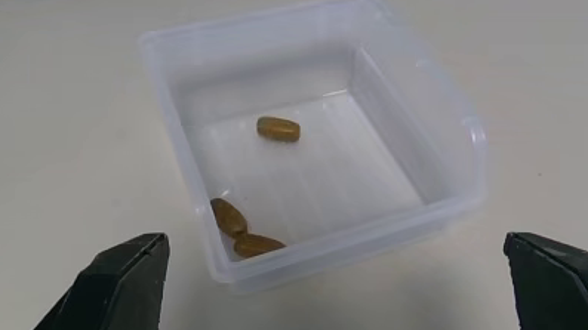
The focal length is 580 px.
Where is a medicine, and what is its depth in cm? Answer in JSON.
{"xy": [280, 130], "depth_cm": 25.4}
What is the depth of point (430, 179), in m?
0.239
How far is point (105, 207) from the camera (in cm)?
23.8
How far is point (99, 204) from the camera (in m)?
0.239
